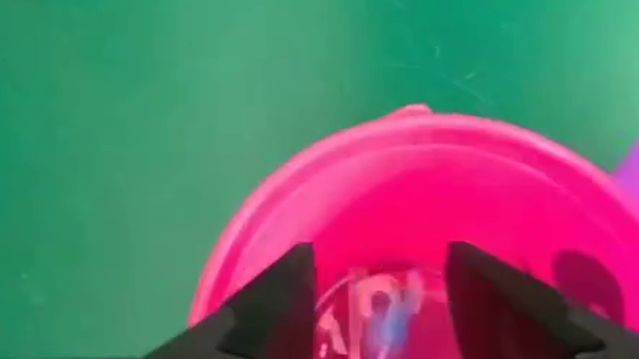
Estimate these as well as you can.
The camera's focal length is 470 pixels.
Operator: What depth does the camera see the blue-headed white-stick lollipop at (392, 329) at, in centimeters?
Robot: 22.4 centimetres
Operator: What depth does the camera see pixel (623, 332) at, in centimeters?
Robot: 6.3 centimetres
Operator: What depth does the camera see pixel (499, 269) at, in centimeters?
Robot: 8.7 centimetres
Operator: What depth does the camera see pixel (156, 178) at, in centimeters?
Robot: 28.0 centimetres
Operator: What depth does the camera see pixel (361, 163) at, in centimeters?
Robot: 16.4 centimetres
Operator: What depth does the camera see pixel (253, 134) at, in centimeters?
Robot: 29.0 centimetres
Operator: Which has more distance from the camera: pixel (268, 137) or pixel (322, 227)?
Robot: pixel (268, 137)
